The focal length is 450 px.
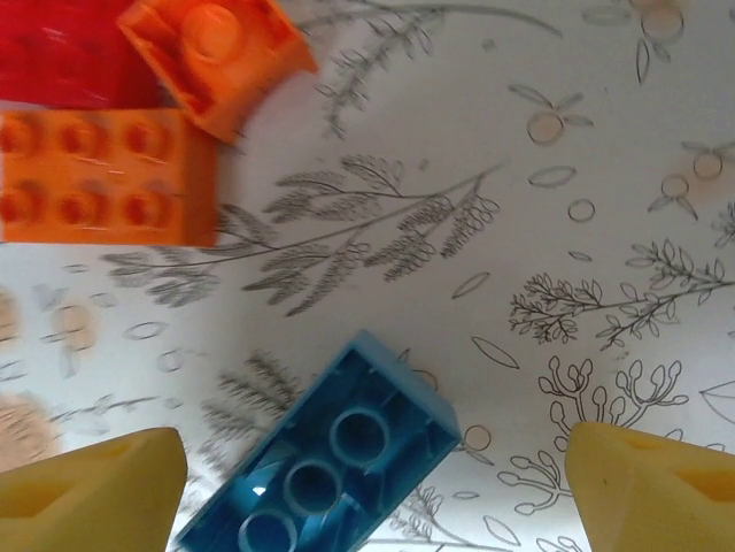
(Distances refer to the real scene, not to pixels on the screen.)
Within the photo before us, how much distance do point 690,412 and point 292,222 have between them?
0.113 meters

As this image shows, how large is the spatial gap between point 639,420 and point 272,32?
13.0 cm

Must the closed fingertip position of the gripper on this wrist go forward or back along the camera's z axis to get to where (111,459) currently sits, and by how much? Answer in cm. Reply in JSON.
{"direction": "back", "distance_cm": 1.7}

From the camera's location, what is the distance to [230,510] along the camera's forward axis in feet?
0.353

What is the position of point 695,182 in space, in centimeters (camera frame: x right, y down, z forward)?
(8.0, -2.3, 11.0)

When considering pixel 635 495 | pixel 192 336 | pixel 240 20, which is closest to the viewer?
pixel 635 495

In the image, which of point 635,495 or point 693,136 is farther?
point 693,136

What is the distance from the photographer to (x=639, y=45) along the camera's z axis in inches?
4.33

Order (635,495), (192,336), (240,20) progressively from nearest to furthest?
1. (635,495)
2. (240,20)
3. (192,336)

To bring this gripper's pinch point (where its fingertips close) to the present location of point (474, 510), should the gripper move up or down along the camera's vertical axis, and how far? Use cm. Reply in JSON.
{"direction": "down", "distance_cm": 2.6}

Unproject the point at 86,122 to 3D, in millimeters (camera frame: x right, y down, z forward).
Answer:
(-66, -36, 103)

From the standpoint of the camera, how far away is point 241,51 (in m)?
0.105

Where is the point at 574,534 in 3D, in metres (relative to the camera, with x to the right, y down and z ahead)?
(0.053, 0.067, 0.116)

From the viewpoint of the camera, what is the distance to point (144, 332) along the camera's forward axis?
0.125 meters

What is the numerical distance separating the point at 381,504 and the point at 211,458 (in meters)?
0.053

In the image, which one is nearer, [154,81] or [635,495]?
[635,495]

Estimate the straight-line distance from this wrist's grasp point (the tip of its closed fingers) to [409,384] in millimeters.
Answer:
17

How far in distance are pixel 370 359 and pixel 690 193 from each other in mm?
89

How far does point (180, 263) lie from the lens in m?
0.124

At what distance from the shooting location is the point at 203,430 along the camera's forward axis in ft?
0.409

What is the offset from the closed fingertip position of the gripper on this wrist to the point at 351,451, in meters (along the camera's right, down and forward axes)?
(-0.005, 0.003, 0.006)

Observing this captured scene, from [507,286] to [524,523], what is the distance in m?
0.063

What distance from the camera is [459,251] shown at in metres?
0.116

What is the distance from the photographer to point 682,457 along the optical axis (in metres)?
0.073

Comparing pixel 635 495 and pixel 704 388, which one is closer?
pixel 635 495

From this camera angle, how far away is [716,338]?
11.1 centimetres
